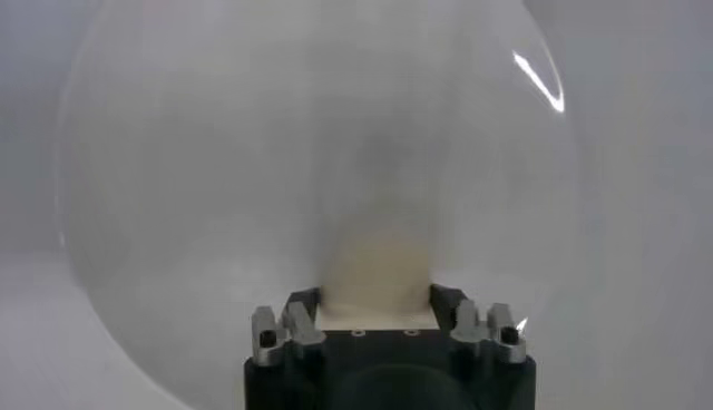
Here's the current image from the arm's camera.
### camera to the plate located at 224,167 longer than camera to the surface at 638,138?
no

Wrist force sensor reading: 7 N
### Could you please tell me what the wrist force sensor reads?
The wrist force sensor reads 7 N.

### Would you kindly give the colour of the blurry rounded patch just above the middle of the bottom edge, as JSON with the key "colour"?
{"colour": "beige"}

### What distance separates the surface at 616,388 from the camera? Use a full sentence.
The distance from the camera to the surface at 616,388 comes out to 12.1 inches.

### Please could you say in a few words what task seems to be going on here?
Possibly handling a round, glossy dish

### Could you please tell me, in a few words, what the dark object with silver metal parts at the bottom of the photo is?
A robot gripper

